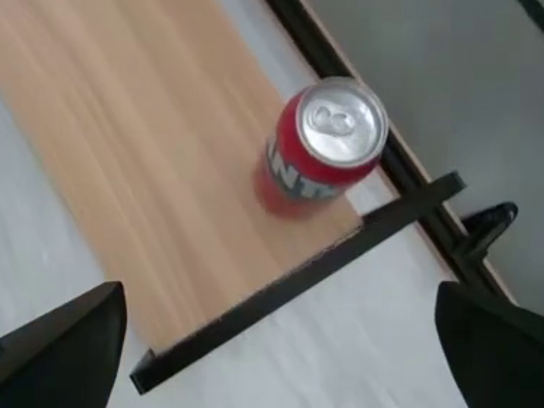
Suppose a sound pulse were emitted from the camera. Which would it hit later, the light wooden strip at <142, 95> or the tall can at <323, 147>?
the light wooden strip
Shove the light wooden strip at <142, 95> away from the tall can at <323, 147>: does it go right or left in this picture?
left
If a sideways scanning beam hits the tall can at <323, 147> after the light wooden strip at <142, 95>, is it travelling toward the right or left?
right
